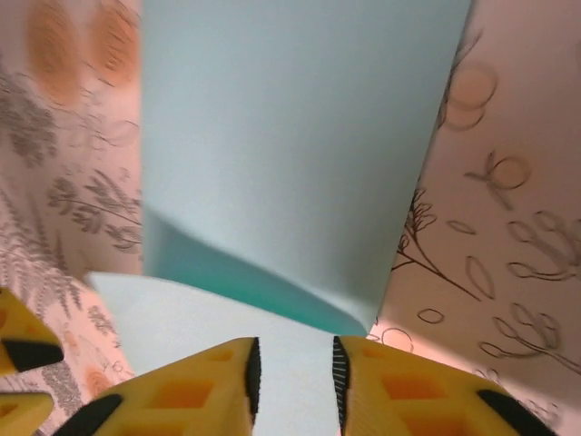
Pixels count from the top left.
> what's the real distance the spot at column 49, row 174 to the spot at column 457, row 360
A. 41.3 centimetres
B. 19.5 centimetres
B
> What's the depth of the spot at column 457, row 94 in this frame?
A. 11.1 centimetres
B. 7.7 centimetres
B
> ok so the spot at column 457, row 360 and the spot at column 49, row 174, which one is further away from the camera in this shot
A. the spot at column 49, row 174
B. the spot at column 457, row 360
A
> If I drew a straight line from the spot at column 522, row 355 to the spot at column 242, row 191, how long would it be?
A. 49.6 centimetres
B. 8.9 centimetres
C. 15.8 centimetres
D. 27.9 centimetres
B
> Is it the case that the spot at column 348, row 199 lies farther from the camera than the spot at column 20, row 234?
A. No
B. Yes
A
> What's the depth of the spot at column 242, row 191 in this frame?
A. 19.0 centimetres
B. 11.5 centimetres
B
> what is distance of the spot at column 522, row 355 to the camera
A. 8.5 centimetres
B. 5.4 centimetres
A
